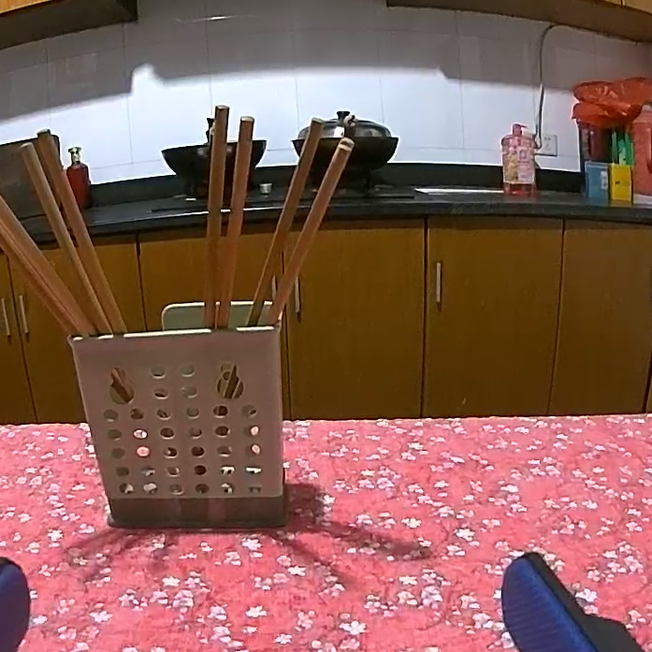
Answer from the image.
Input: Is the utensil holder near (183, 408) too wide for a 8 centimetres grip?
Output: yes
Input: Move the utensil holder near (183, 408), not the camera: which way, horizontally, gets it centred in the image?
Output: right
